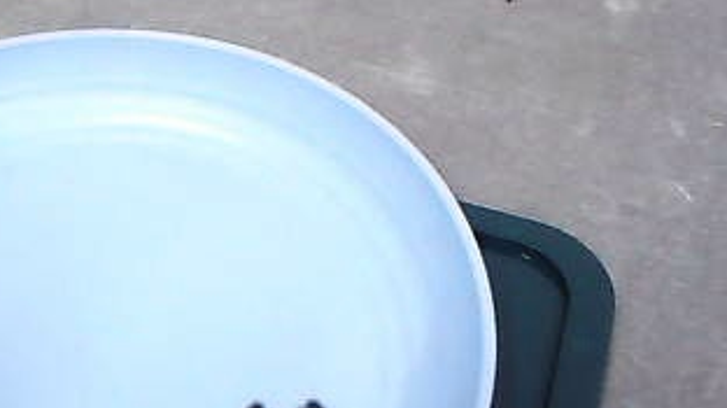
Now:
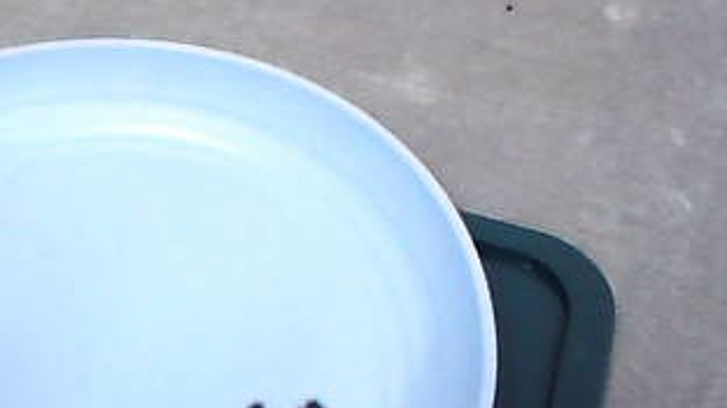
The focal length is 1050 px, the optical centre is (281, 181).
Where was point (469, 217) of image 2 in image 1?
[469, 209]
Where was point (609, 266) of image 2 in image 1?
[608, 257]
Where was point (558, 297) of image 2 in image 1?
[557, 287]
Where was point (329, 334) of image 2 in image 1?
[329, 324]
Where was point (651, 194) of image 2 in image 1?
[651, 185]
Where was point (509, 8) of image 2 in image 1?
out of view
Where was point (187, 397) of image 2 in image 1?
[186, 387]
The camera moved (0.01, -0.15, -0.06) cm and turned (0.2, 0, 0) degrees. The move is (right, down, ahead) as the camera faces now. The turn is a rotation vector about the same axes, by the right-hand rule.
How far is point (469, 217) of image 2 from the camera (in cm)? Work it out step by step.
In image 1: (469, 209)
Lens distortion: small
With the camera's turn undone = (469, 209) rotated by (-0.2, 0, 0) degrees = (469, 213)
Shift in y = 213 - 217 = -4 px, too small to triangulate
Depth: about 30.6 cm
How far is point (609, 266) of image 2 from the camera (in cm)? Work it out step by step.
In image 1: (608, 257)
Lens distortion: small
With the camera's turn undone = (608, 257) rotated by (-0.2, 0, 0) degrees = (608, 261)
Shift in y = 261 - 266 = -5 px, too small to triangulate
Depth: about 30.6 cm
